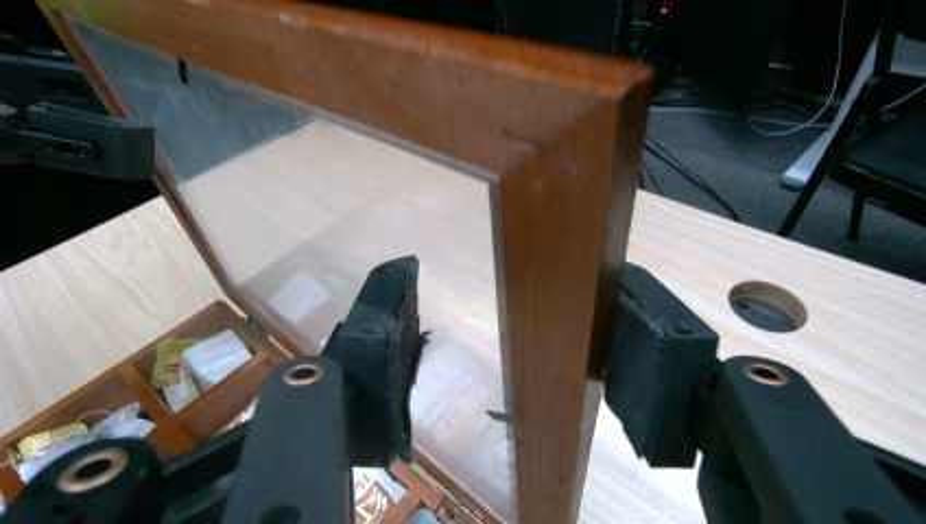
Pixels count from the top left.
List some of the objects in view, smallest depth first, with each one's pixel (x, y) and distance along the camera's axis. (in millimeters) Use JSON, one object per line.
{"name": "yellow packet", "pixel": [36, 444], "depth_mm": 249}
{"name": "white plastic packet", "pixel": [210, 361], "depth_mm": 282}
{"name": "yellow packet", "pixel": [169, 363], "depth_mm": 293}
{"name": "black chair", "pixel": [883, 164], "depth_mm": 813}

